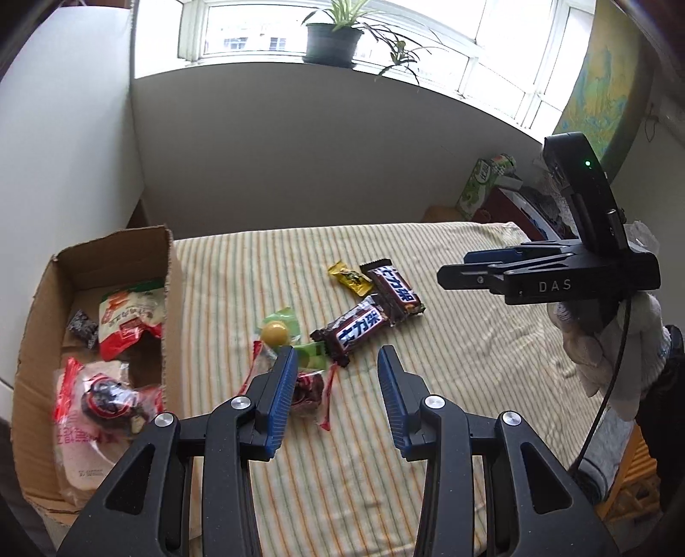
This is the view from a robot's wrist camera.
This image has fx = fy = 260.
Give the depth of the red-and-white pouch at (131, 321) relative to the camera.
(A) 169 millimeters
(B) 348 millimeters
A
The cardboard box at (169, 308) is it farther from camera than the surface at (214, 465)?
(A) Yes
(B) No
A
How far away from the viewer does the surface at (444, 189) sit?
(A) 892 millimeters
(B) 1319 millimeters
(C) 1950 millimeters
A
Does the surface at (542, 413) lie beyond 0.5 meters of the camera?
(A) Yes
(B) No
B
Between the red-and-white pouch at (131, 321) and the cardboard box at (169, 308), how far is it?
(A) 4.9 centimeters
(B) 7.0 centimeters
A
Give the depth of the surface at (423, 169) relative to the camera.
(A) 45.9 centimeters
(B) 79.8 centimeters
B
